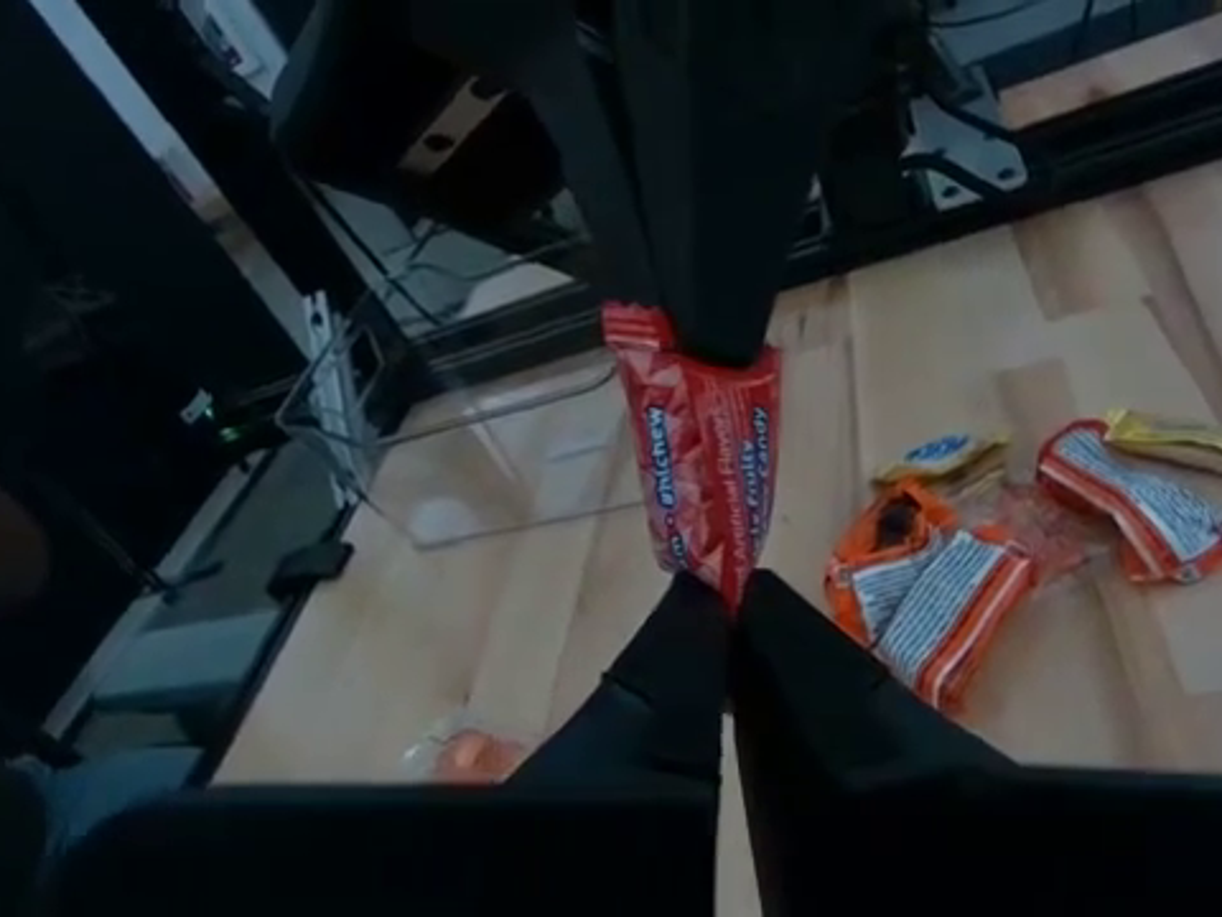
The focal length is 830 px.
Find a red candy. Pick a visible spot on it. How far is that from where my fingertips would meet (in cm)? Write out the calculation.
Where the fingertips would meet: at (702, 604), depth ≈ 10.9 cm
Red candy: at (703, 408), depth ≈ 10.3 cm
Ahead = object depth − fingertip depth = 10.3 − 10.9 = -0.6 cm
Right of the fingertips ≈ 0.0 cm
Down from the fingertips ≈ -2.5 cm
Distance = √(ahead² + right² + down²) = √((-0.6)² + 0.0² + (-2.5)²) = 2.6 cm
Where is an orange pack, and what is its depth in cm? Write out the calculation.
Location: (1172, 526)
Edges: (1059, 430), (1203, 574)
Apparent span = √((1203 − 1059)² + (574 − 430)²) = 204 px
True span ≈ 7.2 cm
Depth = focal length × true span ÷ apparent span = 830 × 7.2 ÷ 204 = 29.3 cm
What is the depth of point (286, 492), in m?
2.608
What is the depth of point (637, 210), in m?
0.111
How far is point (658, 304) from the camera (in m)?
0.108
